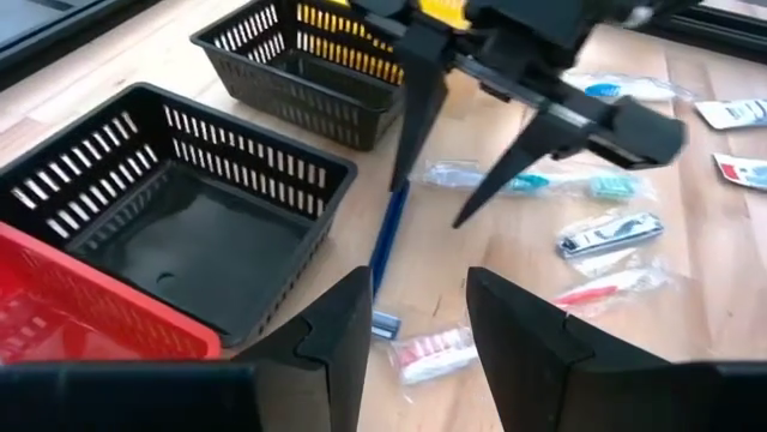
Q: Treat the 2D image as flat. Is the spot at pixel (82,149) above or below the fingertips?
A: above
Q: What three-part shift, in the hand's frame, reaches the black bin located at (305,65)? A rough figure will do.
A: left 85 millimeters, up 67 millimeters, forward 280 millimeters
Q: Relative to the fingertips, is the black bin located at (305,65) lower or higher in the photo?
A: higher
